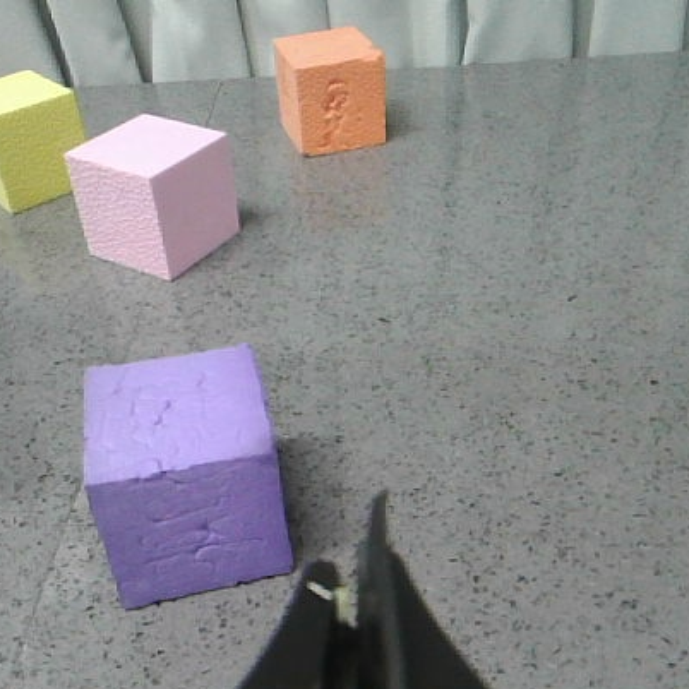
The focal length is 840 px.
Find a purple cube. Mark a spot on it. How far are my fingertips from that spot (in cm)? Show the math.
Where the fingertips would meet: pixel (360, 623), depth ≈ 11.7 cm
Purple cube: pixel (182, 467), depth ≈ 25.6 cm
Ahead = object depth - fingertip depth = 25.6 - 11.7 = 13.9 cm
Right of the fingertips ≈ -5.0 cm
Down from the fingertips ≈ -0.9 cm
Distance = √(ahead² + right² + down²) = √(13.9² + (-5.0)² + (-0.9)²) = 14.8 cm
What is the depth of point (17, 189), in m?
0.521
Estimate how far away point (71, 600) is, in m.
0.293
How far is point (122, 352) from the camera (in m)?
0.407
